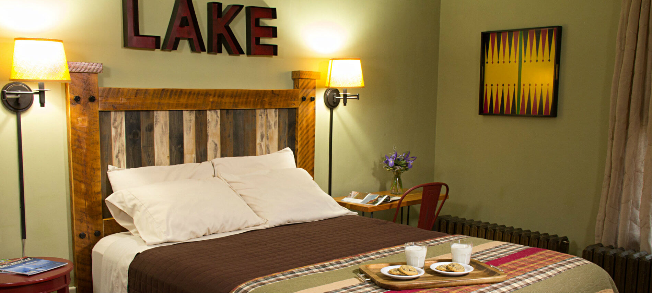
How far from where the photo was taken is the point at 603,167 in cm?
379

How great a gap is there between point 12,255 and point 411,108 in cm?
312

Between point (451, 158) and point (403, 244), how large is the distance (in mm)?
2273

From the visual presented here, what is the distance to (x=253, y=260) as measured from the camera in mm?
2338

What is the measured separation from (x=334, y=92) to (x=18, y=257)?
228cm

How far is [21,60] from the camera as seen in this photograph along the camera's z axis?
2.53 m

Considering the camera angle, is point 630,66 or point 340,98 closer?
point 630,66

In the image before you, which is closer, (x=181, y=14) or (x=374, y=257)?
(x=374, y=257)

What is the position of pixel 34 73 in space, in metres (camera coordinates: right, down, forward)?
(-1.37, -0.35, 2.54)

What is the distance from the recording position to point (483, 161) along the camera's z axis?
179 inches

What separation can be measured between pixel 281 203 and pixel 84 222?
105 centimetres

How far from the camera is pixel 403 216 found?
15.3ft

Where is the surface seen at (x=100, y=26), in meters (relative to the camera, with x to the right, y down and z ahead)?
(-1.21, -0.65, 2.89)

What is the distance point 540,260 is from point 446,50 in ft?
8.83

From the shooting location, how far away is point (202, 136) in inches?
130

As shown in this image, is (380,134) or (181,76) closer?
(181,76)

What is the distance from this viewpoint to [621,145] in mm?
3484

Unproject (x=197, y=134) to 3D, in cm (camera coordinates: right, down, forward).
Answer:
(-78, -7, 328)

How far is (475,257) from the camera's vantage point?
94.7 inches

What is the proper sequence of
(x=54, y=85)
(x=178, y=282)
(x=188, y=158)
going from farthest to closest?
(x=188, y=158), (x=54, y=85), (x=178, y=282)

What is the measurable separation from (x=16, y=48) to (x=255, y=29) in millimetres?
1423

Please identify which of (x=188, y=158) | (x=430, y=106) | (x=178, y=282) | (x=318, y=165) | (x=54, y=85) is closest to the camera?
(x=178, y=282)

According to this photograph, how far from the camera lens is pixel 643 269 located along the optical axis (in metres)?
3.25
